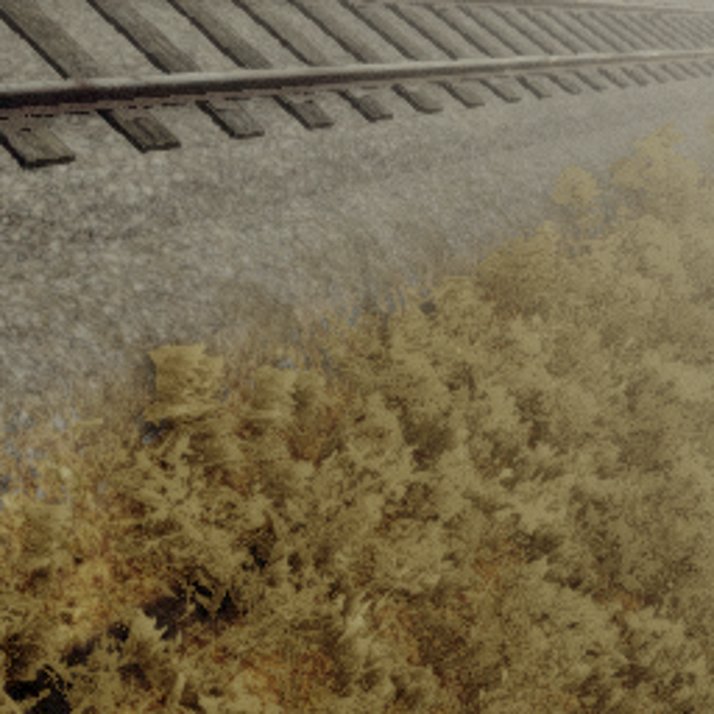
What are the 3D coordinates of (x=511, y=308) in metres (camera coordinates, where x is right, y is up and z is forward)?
(1.23, 0.40, 7.89)

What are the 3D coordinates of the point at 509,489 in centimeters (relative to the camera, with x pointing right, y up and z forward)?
(101, -94, 659)

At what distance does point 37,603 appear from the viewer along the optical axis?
11.6 ft

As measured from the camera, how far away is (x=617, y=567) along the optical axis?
613 cm

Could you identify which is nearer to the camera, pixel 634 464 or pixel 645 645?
pixel 645 645

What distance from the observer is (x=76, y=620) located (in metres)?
4.05

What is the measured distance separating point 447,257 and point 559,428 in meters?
1.66

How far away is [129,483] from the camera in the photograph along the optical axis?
4299mm

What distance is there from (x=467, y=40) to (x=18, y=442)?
943 centimetres

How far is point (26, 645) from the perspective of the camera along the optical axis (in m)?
3.76

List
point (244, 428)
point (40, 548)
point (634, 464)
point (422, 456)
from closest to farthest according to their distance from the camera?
point (40, 548), point (244, 428), point (422, 456), point (634, 464)

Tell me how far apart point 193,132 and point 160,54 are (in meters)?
0.97

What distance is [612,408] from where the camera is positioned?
7512mm

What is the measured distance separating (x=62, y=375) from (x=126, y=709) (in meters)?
1.65

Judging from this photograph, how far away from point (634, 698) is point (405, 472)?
177 centimetres

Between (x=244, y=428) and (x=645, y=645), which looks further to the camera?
(x=645, y=645)

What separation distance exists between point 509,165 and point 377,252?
332cm

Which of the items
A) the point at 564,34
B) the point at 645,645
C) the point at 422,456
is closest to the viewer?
the point at 645,645

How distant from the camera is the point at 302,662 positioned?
15.2ft

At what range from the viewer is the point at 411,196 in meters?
8.02

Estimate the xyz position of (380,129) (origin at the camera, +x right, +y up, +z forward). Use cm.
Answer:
(15, 206, 832)

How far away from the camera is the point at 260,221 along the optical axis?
641 centimetres
